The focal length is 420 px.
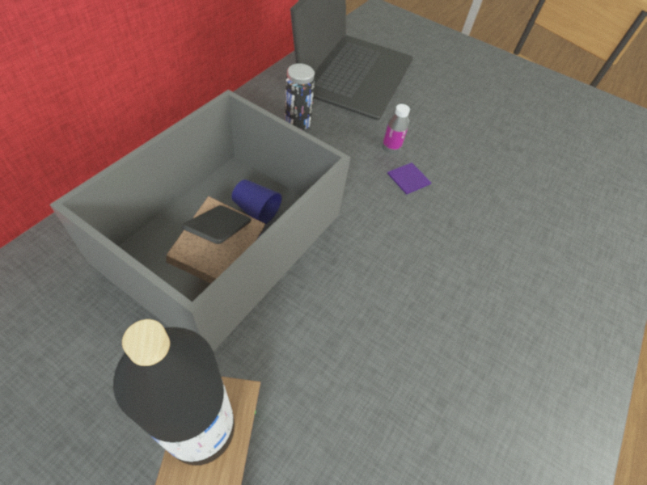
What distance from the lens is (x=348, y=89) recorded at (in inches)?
45.71

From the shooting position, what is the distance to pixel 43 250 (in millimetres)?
788

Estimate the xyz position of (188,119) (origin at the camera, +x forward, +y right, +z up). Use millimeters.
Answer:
(789, -255, 233)

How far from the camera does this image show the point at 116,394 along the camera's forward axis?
0.354 metres

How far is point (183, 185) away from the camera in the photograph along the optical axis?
0.876 meters

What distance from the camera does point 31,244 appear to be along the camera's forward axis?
0.793 meters

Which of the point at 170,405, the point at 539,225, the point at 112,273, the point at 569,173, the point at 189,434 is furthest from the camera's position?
the point at 569,173

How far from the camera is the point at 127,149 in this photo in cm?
131.7

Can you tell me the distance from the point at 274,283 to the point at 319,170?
240mm

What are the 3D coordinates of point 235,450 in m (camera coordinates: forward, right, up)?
(0.550, -0.116, -0.275)

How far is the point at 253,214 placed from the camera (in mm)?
827

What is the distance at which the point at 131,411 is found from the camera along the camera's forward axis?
1.131 feet

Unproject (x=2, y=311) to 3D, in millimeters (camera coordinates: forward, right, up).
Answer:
(713, -547, -118)

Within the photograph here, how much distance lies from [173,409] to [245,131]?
66.5cm

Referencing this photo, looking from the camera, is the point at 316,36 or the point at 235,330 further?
the point at 316,36

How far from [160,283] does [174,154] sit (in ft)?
1.047

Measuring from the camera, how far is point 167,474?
0.527 m

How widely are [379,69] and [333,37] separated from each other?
0.547 ft

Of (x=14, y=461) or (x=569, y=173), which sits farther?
(x=569, y=173)

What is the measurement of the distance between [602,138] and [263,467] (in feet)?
3.950

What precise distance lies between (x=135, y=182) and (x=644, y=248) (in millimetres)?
1088

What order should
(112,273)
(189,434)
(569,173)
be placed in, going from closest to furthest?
1. (189,434)
2. (112,273)
3. (569,173)
